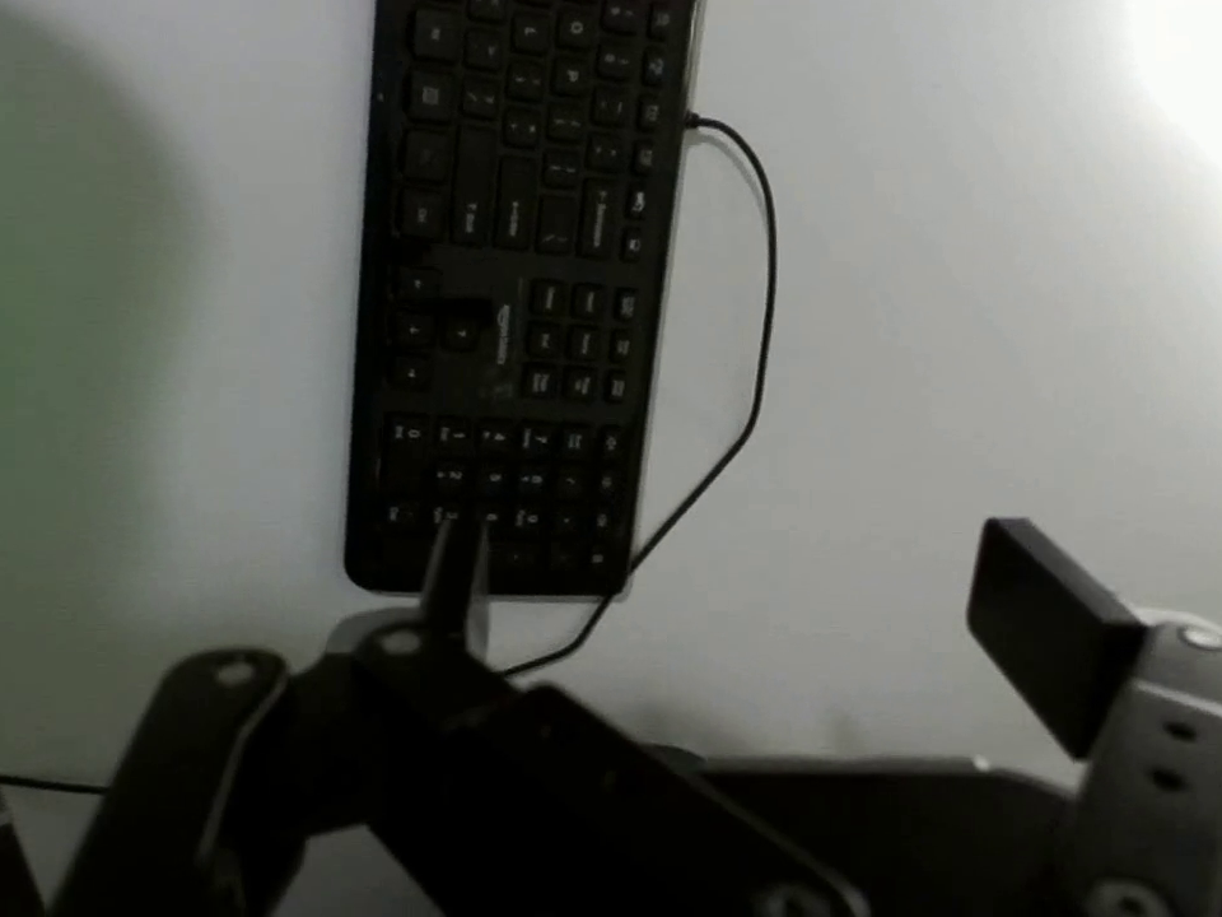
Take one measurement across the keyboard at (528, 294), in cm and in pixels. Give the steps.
Physical span ~ 13.5 cm
Endpoints: (360, 283), (660, 304)
Apparent span = sqrt((660 - 360)**2 + (304 - 283)**2) = 301 px
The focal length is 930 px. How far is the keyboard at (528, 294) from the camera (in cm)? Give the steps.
Depth = focal length * physical span / apparent span = 930 * 13.5 / 301 = 41.7 cm
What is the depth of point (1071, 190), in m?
0.508
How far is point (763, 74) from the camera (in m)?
0.438
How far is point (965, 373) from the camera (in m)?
0.517
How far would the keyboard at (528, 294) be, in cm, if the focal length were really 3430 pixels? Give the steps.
Depth = focal length * physical span / apparent span = 3430 * 13.5 / 301 = 153.8 cm
